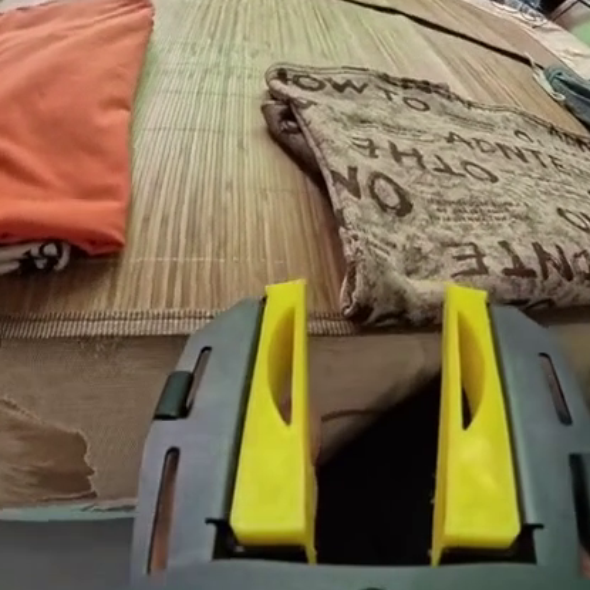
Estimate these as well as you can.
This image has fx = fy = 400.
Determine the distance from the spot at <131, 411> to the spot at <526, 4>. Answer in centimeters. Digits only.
279.2

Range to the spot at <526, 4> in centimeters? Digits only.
177.3

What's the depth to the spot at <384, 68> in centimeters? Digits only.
60.9

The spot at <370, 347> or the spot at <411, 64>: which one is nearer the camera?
spot at <370, 347>

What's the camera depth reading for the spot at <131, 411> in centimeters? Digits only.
26.5

